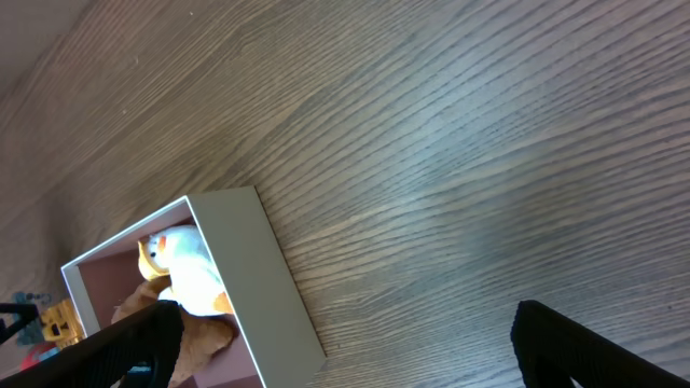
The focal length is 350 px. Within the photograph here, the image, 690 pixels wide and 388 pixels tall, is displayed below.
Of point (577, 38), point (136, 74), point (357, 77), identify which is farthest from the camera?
point (136, 74)

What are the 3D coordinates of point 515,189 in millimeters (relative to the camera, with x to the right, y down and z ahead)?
(136, -3, 271)

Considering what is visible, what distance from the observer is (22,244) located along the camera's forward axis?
53.4 cm

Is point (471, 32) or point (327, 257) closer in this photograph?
point (471, 32)

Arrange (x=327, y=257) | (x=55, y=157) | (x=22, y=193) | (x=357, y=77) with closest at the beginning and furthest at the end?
(x=357, y=77), (x=327, y=257), (x=55, y=157), (x=22, y=193)

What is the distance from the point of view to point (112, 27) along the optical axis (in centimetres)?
41.7

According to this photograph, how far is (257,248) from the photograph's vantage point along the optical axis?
0.33m

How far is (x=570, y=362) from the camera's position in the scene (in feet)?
0.23

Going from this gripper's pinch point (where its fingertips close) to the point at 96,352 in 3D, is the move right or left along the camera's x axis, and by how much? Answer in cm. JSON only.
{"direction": "left", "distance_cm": 4.6}

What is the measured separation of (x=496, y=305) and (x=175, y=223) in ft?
1.04

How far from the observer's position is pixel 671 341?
0.802 feet

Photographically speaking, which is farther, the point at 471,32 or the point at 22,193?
the point at 22,193

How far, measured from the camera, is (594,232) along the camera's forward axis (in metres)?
0.26

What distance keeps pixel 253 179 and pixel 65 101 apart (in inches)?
12.45

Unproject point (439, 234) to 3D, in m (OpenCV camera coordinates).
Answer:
(0.083, 0.035, 0.297)

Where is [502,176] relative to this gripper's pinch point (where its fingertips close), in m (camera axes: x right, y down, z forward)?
(0.127, -0.048, 0.179)

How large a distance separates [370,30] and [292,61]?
0.259 feet

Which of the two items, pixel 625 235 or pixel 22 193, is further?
pixel 22 193

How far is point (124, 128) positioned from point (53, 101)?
0.14m

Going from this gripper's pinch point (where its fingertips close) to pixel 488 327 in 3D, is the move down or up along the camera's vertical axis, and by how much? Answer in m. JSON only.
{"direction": "down", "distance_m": 0.077}

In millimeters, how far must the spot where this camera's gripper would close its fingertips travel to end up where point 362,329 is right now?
257

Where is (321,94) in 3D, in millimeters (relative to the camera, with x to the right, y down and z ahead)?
(-19, -91, 324)

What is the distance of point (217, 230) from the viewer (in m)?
0.29

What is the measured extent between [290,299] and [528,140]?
0.825ft

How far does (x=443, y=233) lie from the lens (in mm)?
295

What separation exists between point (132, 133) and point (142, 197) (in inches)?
3.13

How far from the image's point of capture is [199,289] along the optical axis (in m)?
0.31
